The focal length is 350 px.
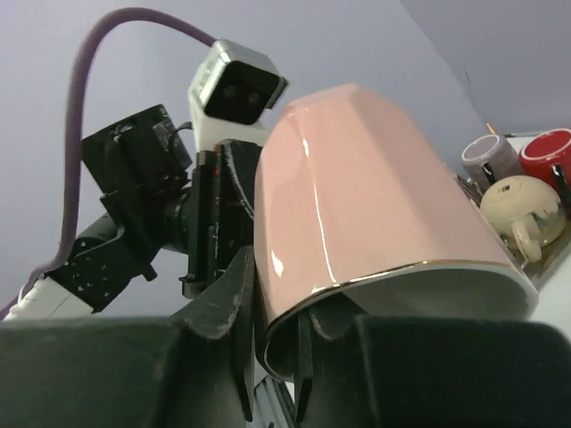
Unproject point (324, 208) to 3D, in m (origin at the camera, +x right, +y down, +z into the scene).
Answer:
(0.011, -0.001, 0.099)

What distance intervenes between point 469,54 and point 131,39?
2.096 feet

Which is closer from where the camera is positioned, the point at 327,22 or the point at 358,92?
the point at 358,92

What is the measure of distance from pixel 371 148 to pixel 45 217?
0.652 m

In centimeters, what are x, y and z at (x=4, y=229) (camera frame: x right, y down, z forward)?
(-47.2, 2.9, 58.0)

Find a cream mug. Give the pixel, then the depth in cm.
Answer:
(522, 206), 48.0 cm

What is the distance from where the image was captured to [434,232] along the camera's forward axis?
0.089 meters

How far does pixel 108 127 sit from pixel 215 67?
9.5 centimetres

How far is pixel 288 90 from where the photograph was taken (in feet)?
2.188

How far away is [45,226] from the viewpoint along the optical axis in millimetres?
594

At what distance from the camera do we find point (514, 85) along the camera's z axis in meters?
0.690

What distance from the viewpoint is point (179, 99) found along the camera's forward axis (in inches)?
24.23

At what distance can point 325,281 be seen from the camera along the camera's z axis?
8.7cm

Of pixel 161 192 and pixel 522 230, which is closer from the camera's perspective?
pixel 161 192

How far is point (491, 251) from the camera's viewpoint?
9.1 cm

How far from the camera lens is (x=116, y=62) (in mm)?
580

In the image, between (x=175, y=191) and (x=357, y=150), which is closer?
(x=357, y=150)

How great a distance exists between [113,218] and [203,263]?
4.24 inches
